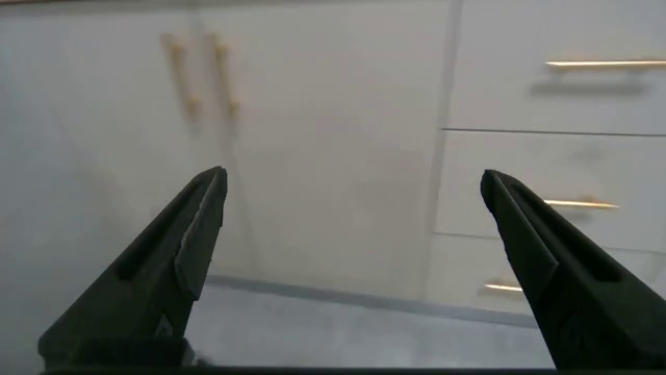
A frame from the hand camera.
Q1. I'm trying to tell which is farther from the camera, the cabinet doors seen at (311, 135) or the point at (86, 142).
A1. the point at (86, 142)

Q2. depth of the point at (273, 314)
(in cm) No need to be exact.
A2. approximately 87 cm

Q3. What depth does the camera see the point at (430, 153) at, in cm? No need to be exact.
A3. approximately 55 cm

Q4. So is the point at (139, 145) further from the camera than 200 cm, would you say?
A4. no

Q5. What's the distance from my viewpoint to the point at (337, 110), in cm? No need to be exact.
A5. approximately 54 cm

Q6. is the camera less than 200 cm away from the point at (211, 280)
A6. yes

